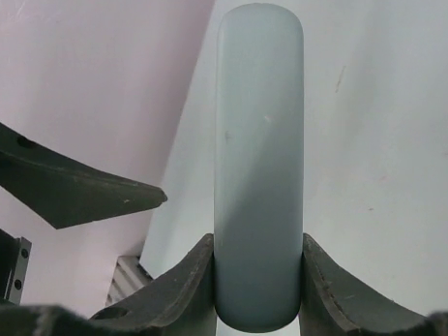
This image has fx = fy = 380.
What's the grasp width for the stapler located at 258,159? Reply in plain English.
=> The stapler located at 258,159 measures 2.8 centimetres across.
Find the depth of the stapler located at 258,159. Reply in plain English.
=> From the lens, the stapler located at 258,159 is about 11.6 centimetres away.
